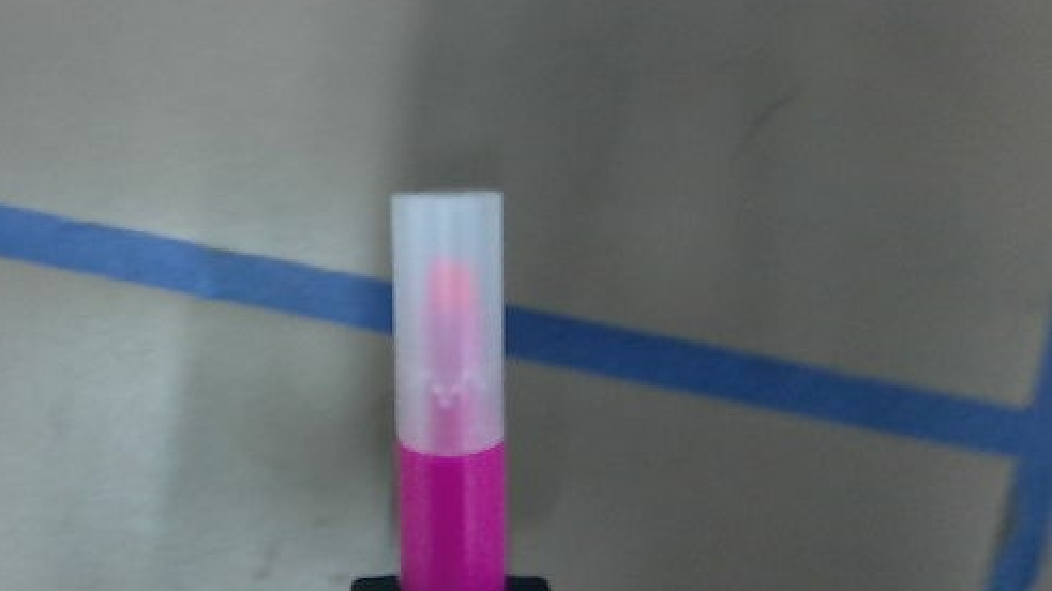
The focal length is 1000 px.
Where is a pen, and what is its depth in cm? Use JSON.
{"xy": [444, 232], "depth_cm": 14.0}
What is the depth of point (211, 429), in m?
0.199
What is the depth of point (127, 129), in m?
0.192
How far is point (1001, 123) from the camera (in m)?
0.192
